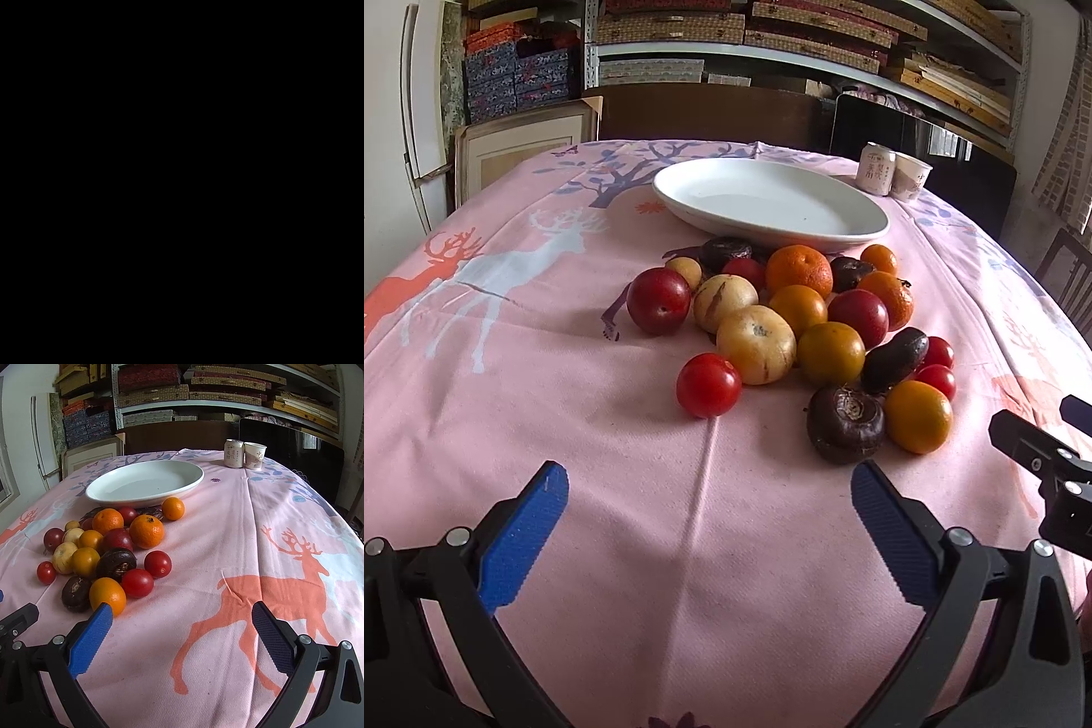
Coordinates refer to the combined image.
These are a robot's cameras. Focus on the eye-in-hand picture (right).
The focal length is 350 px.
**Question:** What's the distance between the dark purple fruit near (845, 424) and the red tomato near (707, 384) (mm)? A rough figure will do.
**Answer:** around 66 millimeters

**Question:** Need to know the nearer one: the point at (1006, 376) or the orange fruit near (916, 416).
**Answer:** the orange fruit near (916, 416)

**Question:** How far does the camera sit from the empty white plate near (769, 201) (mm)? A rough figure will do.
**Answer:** around 378 millimeters

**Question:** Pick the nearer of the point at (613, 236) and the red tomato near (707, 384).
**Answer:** the red tomato near (707, 384)

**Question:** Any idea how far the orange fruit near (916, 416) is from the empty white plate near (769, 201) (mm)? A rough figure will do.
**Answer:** around 317 millimeters

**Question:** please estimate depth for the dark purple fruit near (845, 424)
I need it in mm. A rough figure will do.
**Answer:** around 152 millimeters

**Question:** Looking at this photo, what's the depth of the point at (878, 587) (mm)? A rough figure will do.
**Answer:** around 111 millimeters

